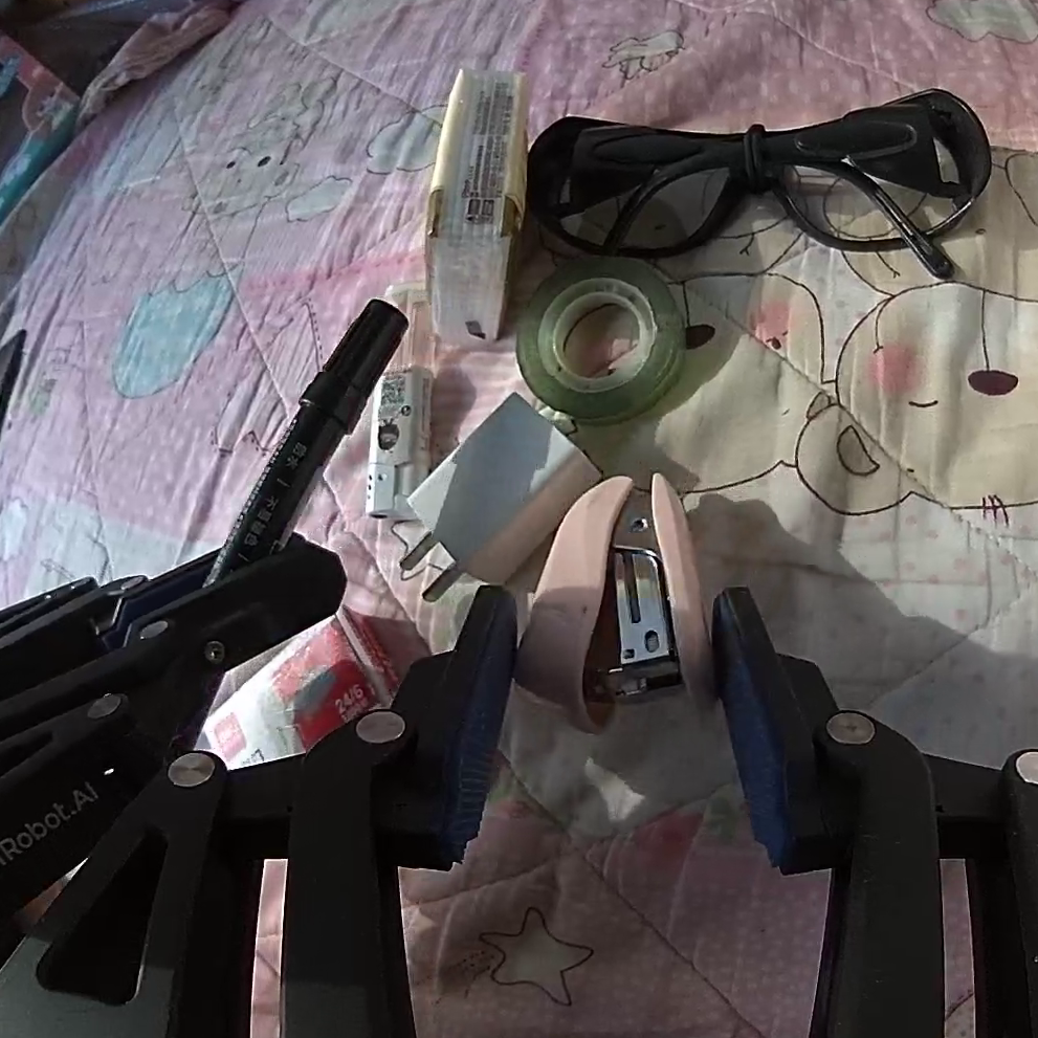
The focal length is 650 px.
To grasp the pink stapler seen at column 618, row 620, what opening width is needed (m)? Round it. 0.03 m.
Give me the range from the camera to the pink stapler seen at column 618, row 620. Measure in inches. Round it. 4 in.
